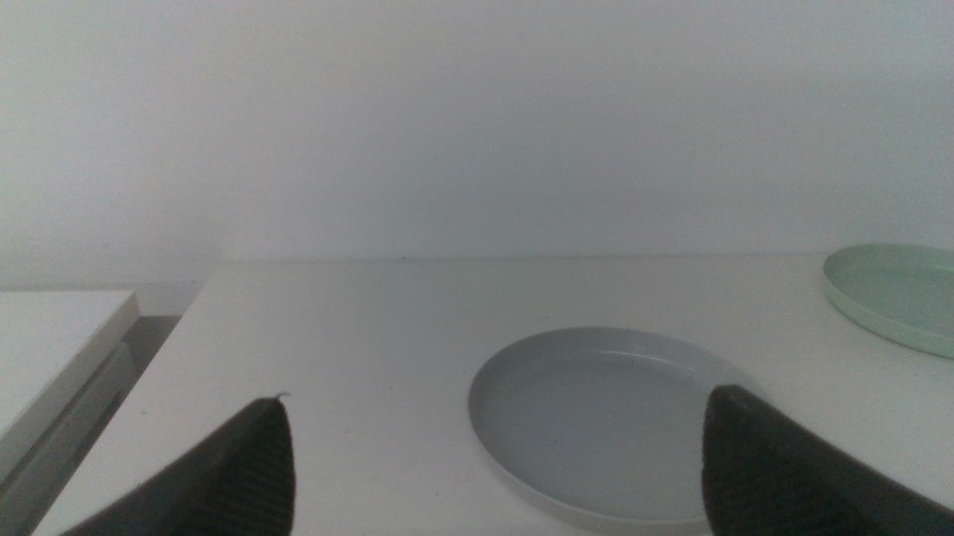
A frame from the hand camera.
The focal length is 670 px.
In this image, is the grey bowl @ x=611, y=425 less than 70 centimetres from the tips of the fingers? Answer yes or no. Yes
